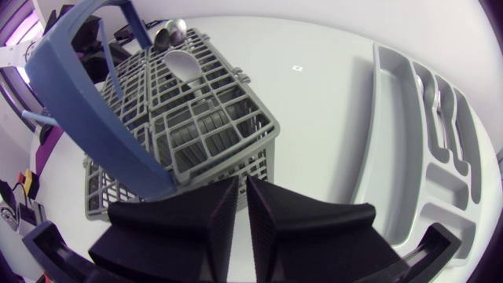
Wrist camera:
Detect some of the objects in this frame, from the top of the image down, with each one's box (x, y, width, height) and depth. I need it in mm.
1. metal spoon: [166, 19, 21, 27]; 183 mm
2. metal spoon: [153, 28, 18, 25]; 186 mm

